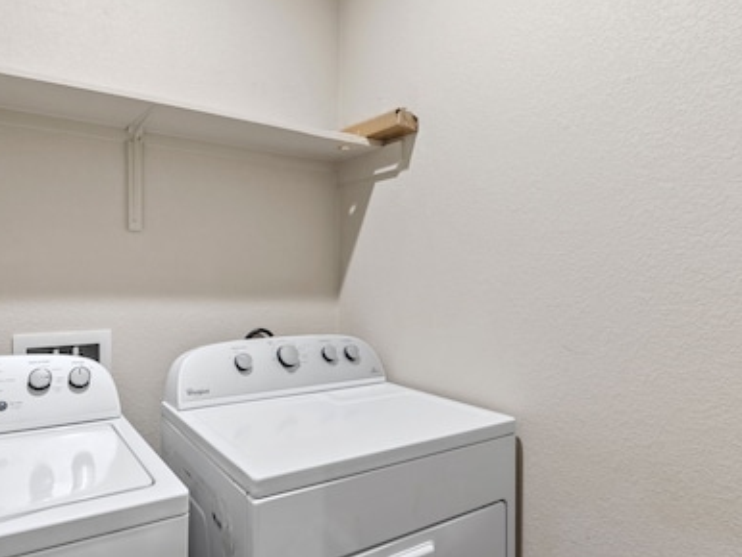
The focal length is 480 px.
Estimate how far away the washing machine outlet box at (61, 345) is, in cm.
128.8
